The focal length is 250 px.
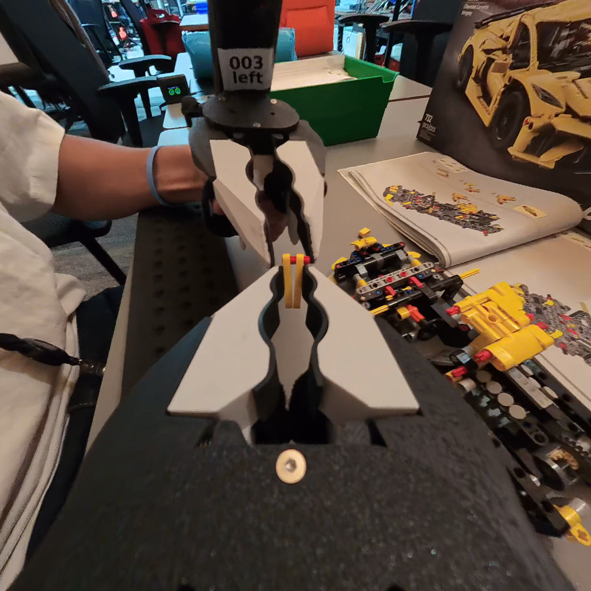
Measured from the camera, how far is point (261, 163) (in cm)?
19.9

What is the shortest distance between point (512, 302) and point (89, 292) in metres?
1.536

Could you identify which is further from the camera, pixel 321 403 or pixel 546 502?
pixel 546 502

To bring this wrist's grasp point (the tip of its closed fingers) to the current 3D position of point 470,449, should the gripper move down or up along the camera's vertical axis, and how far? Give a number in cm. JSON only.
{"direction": "down", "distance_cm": 5.0}

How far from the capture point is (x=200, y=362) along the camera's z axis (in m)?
0.077

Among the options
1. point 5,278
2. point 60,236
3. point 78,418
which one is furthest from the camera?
point 60,236

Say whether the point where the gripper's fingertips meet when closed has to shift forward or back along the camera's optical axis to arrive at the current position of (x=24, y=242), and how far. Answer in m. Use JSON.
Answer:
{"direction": "forward", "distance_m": 0.069}

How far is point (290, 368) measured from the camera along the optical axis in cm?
21.3

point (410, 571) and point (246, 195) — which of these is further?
point (246, 195)

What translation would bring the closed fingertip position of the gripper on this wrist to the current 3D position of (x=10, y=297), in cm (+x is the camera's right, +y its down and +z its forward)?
(-22.2, 1.7, 4.1)

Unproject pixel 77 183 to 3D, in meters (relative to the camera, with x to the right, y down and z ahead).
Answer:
(-0.254, -0.131, 0.289)

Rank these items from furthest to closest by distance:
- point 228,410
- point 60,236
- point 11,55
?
1. point 11,55
2. point 60,236
3. point 228,410

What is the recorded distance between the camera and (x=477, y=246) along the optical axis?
27.2 centimetres

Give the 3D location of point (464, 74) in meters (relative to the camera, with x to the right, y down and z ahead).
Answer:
(0.266, -0.348, 0.389)

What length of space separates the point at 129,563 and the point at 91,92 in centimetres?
149.2

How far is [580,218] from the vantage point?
294mm

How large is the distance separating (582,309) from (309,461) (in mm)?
326

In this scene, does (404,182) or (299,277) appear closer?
(299,277)

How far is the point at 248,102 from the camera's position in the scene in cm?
19.4

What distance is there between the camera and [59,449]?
213mm

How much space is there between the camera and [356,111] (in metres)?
0.465

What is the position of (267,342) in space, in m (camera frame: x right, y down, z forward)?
(-0.010, 0.017, 0.092)

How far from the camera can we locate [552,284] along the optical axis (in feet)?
0.832

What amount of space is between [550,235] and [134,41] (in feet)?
19.738

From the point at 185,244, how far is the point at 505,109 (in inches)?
18.71

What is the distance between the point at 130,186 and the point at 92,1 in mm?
4753

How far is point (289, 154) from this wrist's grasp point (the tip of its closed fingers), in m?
0.086
